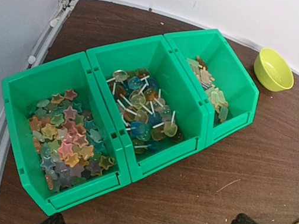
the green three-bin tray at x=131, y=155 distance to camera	8.8 inches.
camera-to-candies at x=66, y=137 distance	10.3 inches.
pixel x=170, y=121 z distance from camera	12.1 inches.
